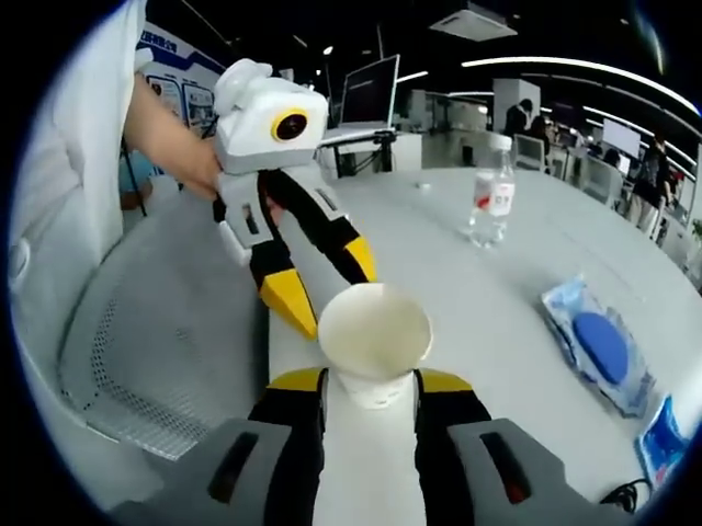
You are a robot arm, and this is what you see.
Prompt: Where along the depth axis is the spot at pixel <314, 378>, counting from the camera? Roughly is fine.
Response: 4 in

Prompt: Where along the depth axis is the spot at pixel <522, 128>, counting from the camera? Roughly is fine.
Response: 87 in

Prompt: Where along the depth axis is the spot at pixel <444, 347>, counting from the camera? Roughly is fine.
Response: 8 in

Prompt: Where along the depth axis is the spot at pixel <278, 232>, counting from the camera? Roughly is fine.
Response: 6 in

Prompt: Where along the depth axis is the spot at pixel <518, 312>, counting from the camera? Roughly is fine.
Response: 9 in

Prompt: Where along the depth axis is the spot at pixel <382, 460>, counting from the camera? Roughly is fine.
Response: 5 in

